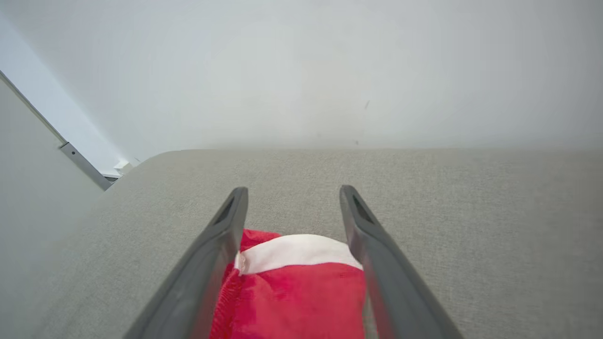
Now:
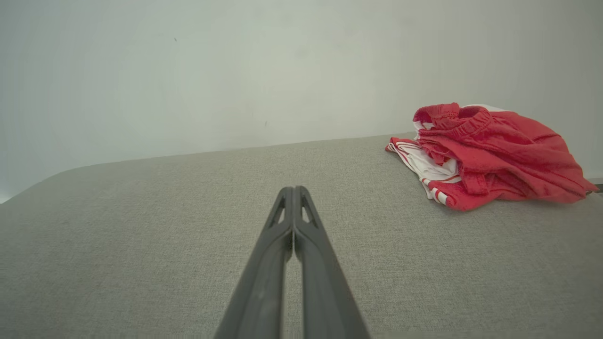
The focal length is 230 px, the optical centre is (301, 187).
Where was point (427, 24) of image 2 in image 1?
out of view
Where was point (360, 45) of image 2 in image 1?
out of view
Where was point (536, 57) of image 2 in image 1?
out of view
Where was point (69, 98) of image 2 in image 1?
[156, 84]
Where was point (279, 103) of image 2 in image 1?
[389, 80]
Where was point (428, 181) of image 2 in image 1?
out of view
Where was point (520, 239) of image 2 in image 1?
out of view
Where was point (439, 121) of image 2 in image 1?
out of view
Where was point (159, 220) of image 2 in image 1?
hidden
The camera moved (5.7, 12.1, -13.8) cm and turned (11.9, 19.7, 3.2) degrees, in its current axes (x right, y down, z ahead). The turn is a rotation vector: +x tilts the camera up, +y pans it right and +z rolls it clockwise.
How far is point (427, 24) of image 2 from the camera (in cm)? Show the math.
Match in image 1: out of view, so can't triangulate
Depth by eye ≈ 51.6 cm
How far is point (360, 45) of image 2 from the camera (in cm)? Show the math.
Match in image 1: out of view, so can't triangulate
Depth by eye ≈ 54.7 cm
